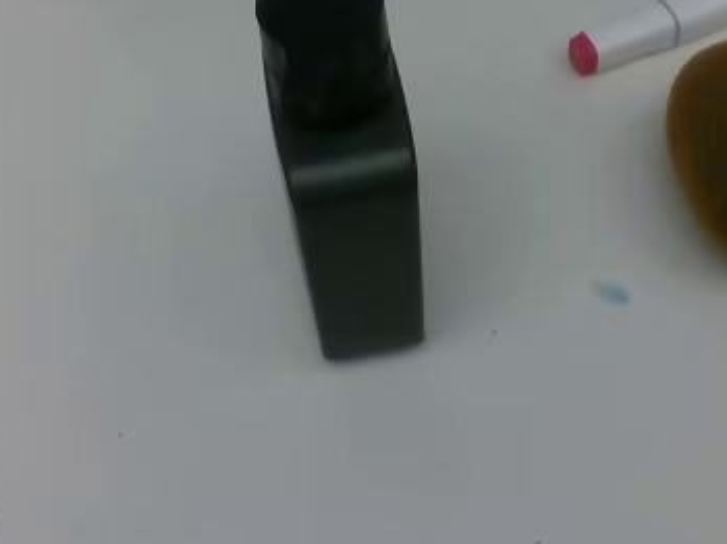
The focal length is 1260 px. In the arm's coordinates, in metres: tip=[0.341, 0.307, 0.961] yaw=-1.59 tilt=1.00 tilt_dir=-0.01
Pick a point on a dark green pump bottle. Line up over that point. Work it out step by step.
Dark green pump bottle: at (339, 175)
Going straight down, the gripper lands: below the image
Offset right in the image ≈ -0.007 m
Offset up in the image ≈ 0.127 m
Image right, in the arm's axes = (cos(yaw), sin(yaw)) = (cos(-1.59), sin(-1.59)) = (-0.019, -1.000)
Image up, in the arm's axes = (-sin(yaw), cos(yaw)) = (1.000, -0.019)
Move = offset right × image right + offset up × image up = -0.007 × (-0.019, -1.000) + 0.127 × (1.000, -0.019) = (0.127, 0.005) m
Target = tip + move = (0.341, 0.307) + (0.127, 0.005) = (0.468, 0.312) m
Length of the move = √(0.127² + 0.005²) = 0.127 m
Lined up already (within 0.02 m)? 0.127 ≥ 0.02, so no
